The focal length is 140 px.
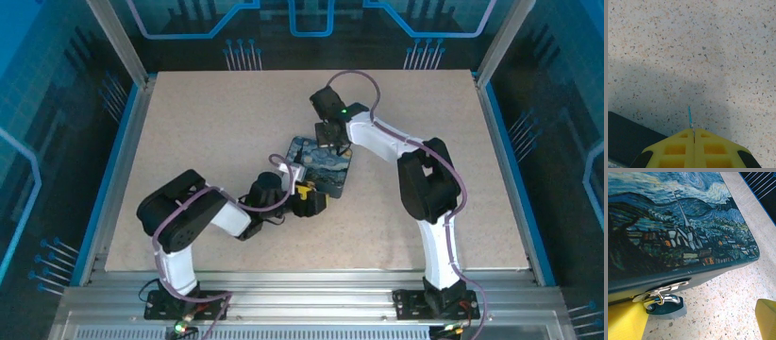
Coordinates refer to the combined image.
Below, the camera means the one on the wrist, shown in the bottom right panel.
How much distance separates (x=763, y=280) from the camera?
0.250 meters

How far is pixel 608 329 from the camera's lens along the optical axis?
0.193ft

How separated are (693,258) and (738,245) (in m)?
0.044

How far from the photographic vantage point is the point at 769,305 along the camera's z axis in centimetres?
7.5

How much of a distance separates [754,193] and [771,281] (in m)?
0.452

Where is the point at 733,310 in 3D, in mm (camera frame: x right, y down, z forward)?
(53, 68, 169)

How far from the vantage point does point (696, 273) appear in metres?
0.062

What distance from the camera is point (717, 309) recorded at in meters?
0.154

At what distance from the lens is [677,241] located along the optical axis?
2.42 inches

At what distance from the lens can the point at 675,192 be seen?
2.98 inches

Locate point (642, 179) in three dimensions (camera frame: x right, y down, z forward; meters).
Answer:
(-0.023, -0.036, 0.065)

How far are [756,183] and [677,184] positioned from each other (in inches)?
24.01

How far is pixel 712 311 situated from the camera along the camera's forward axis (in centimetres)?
14.8

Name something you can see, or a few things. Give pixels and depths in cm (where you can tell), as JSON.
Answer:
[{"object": "padlock", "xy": [665, 306], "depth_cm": 9.1}, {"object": "desk", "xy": [727, 301], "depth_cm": 17.0}, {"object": "hasp", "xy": [663, 288]}]

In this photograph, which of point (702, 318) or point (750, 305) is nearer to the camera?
point (702, 318)

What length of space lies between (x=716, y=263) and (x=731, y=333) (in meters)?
0.120

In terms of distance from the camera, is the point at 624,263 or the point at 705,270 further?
the point at 705,270

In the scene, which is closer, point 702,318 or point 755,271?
point 702,318
